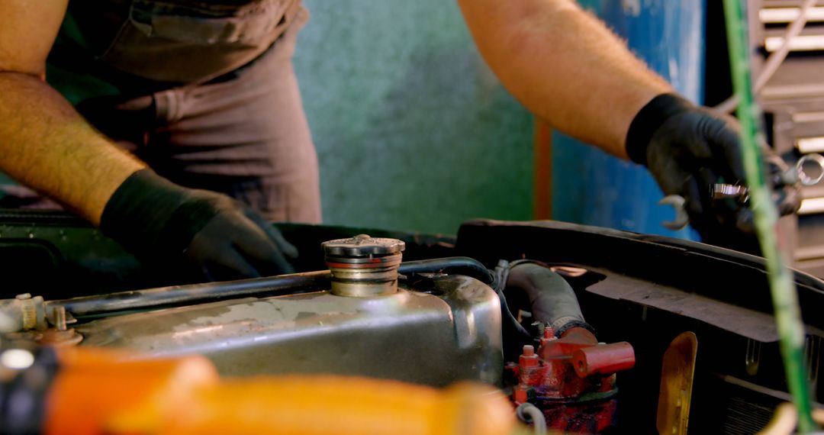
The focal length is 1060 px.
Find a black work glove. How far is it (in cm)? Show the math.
Position in the image: (193, 230)
Endpoints: (107, 204), (295, 256)
Apparent span = sqrt((295 - 107)^2 + (256 - 204)^2) = 195 px
Physical span ≈ 19.8 cm
Distance = focal length * physical span / apparent span = 1060 * 19.8 / 195 = 107.6 cm
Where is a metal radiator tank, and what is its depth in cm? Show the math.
Position in the image: (333, 324)
Endpoints: (79, 331), (497, 321)
Apparent span = sqrt((497 - 79)^2 + (331 - 321)^2) = 418 px
Physical span ≈ 31.6 cm
Distance = focal length * physical span / apparent span = 1060 * 31.6 / 418 = 80.1 cm
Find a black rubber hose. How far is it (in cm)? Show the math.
Position in the image: (449, 268)
Endpoints: (400, 265), (491, 272)
Apparent span = sqrt((491 - 400)^2 + (272 - 265)^2) = 91 px
Physical span ≈ 7.9 cm
Distance = focal length * physical span / apparent span = 1060 * 7.9 / 91 = 92.0 cm
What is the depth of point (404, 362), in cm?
80.2
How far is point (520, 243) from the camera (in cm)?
106.4
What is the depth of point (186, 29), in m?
1.443
